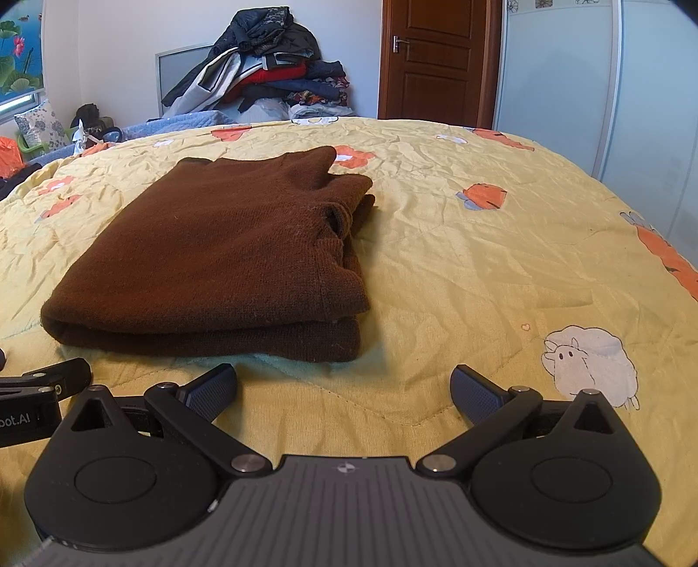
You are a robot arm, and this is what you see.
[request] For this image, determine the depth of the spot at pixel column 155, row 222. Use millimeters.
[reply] approximately 195 millimeters
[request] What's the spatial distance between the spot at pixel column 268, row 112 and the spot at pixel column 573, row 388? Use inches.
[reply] approximately 79.6 inches
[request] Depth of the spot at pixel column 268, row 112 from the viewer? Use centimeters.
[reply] approximately 170.2 centimeters
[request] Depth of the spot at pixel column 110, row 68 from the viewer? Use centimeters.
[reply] approximately 166.4 centimeters
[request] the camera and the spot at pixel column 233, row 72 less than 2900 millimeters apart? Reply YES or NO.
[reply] YES
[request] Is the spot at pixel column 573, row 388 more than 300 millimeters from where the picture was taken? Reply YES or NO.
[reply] NO
